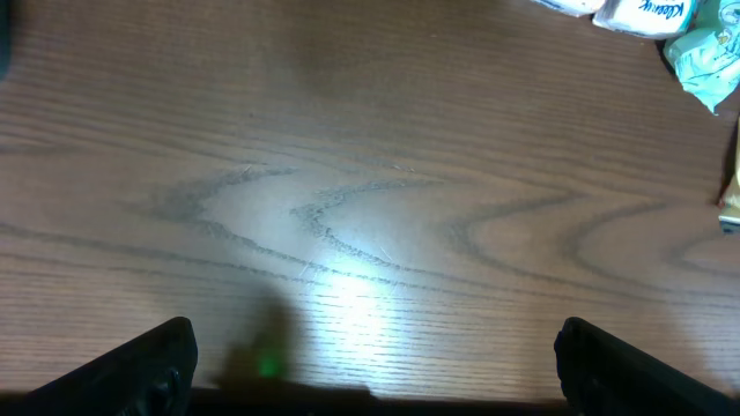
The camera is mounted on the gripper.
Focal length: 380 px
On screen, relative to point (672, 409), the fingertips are higher.
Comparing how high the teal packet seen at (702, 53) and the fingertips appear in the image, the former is higher.
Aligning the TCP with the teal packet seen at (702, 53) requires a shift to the right.
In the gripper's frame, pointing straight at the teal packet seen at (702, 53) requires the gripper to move up.
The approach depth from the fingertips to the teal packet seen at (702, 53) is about 196 millimetres.
